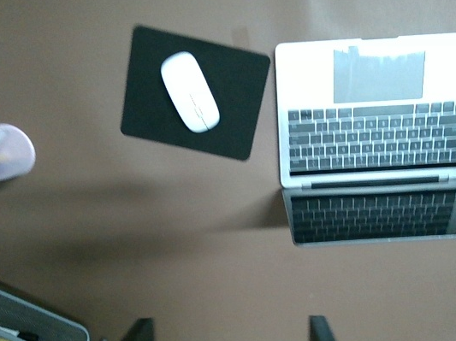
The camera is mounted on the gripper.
If the white mouse seen at (185, 81) should be pushed toward the laptop seen at (376, 114), do the fingers go on its right or left side in the camera image?
A: left
B: right
A

Should someone behind the camera, looking the same way, grab the laptop seen at (376, 114) with their right or left hand to avoid reaching across their body?
A: right
B: left
A

Held up at the same distance, which would hide a larger area of the wall behind it, the laptop seen at (376, 114) or the white mouse seen at (185, 81)?
A: the laptop
B: the white mouse
A

